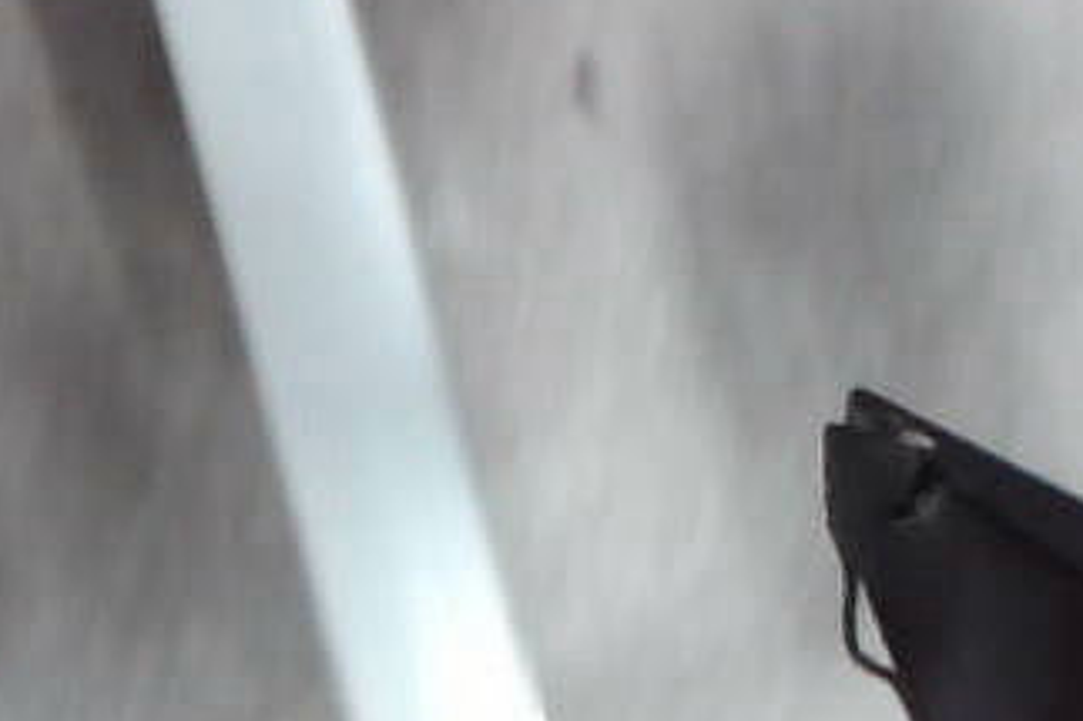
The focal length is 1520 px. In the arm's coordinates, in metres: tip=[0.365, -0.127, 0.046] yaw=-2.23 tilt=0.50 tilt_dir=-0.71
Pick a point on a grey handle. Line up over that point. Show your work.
Grey handle: at (283, 209)
Spot straight below the gripper: (319, 440)
Offset right in the image ≈ -0.004 m
Offset up in the image ≈ 0.023 m
Image right, in the arm's axes = (cos(yaw), sin(yaw)) = (cos(-2.23), sin(-2.23)) = (-0.612, -0.790)
Image up, in the arm's axes = (-sin(yaw), cos(yaw)) = (0.790, -0.612)
Move = offset right · image right + offset up · image up = -0.004 · (-0.612, -0.790) + 0.023 · (0.790, -0.612) = (0.021, -0.011) m
New position = tip + move = (0.365, -0.127) + (0.021, -0.011) = (0.386, -0.138) m
Length of the move = √(0.021² + (-0.011)²) = 0.024 m
Lined up before moving (within 0.02 m)? 0.024 ≥ 0.02, so no
